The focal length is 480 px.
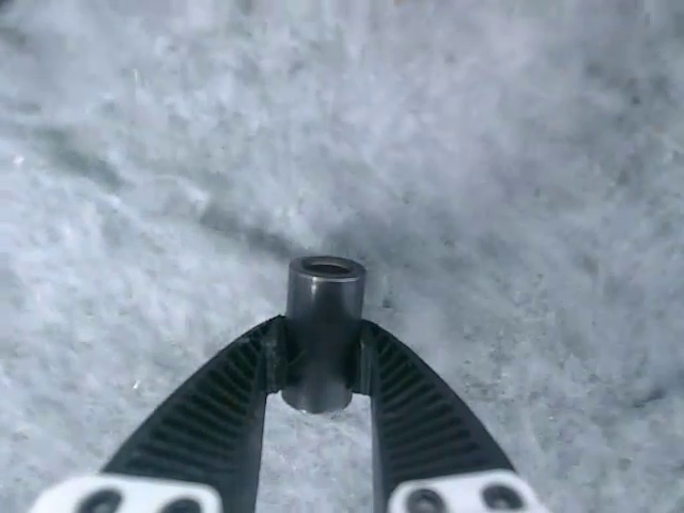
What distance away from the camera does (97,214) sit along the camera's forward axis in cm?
12.3

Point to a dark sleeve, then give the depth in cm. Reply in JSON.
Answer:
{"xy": [326, 310], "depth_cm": 11.1}

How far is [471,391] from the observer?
142 millimetres

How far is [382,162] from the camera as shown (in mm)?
121

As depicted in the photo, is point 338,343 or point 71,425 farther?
point 71,425

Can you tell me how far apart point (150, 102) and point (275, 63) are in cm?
3.1

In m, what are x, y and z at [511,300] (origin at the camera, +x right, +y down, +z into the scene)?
(0.044, 0.012, 0.134)

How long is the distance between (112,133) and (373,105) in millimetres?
64

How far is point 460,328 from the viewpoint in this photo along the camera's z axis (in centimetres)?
13.6

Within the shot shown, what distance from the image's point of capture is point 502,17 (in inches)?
4.40

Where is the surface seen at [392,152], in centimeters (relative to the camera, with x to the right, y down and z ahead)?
(1.0, -2.6, 12.1)

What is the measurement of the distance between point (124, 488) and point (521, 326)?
0.343ft

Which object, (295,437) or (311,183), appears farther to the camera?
(295,437)

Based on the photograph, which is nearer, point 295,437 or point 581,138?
point 581,138

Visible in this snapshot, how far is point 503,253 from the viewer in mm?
130

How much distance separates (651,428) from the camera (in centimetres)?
14.6

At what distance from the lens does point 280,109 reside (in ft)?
0.383
